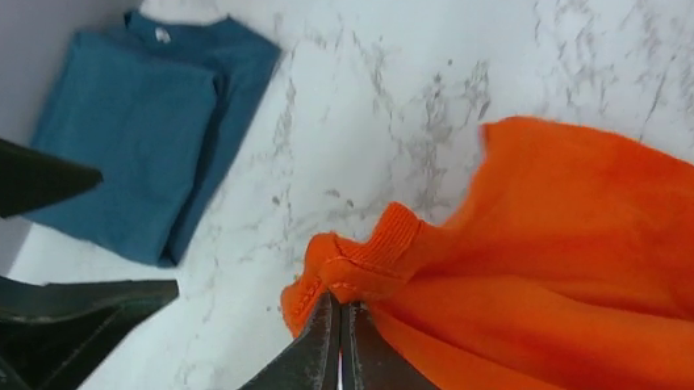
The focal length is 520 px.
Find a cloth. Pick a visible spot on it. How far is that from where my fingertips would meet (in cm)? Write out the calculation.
Where the fingertips would meet: pixel (341, 305), depth ≈ 14.9 cm
Cloth: pixel (154, 101), depth ≈ 56.3 cm
Ahead = object depth - fingertip depth = 56.3 - 14.9 = 41.4 cm
Right of the fingertips ≈ -21.2 cm
Down from the fingertips ≈ -16.6 cm
Straight-line distance = √(ahead² + right² + down²) = √(41.4² + (-21.2)² + (-16.6)²) = 49.4 cm
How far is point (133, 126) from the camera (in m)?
0.568
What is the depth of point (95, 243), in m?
0.561
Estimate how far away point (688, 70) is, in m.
0.436
